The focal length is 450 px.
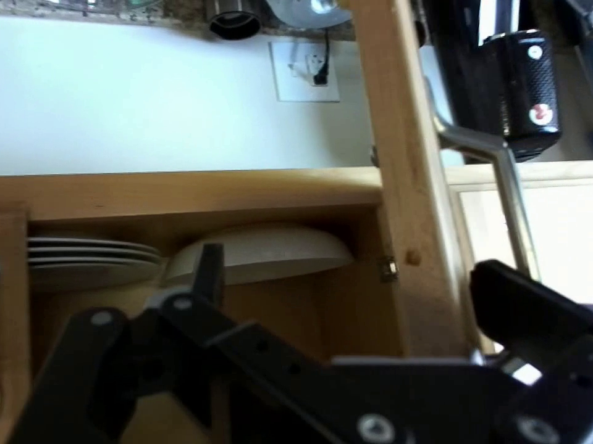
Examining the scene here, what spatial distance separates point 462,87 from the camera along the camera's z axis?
734 millimetres

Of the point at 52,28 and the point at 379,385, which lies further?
the point at 52,28

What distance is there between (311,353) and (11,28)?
0.704 metres

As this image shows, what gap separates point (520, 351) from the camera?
13.5cm

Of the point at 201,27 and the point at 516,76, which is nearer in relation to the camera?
the point at 516,76

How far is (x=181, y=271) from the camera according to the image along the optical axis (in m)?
0.510

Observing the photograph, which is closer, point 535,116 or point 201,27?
point 535,116

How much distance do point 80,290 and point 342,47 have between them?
666 mm

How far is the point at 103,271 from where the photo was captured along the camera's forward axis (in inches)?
17.53

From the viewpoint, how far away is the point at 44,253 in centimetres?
37.6

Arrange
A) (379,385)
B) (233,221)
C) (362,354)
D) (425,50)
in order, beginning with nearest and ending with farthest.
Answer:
(379,385), (233,221), (362,354), (425,50)

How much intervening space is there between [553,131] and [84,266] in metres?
0.615

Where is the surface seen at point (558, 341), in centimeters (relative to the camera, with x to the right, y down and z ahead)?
(5.4, 2.5, 9.8)

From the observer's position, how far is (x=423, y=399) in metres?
0.088

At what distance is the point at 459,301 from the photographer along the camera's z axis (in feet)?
0.438

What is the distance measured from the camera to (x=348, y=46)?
3.002ft

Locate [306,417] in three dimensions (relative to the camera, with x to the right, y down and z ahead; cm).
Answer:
(0.1, 3.2, 7.3)

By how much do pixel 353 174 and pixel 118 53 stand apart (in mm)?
498

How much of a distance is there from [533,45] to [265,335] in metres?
0.688

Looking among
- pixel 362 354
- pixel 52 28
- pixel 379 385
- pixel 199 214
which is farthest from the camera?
pixel 52 28

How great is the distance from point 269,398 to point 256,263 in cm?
41.3

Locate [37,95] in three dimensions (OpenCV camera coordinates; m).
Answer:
(-0.406, -0.198, 0.683)

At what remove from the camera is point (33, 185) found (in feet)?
1.229
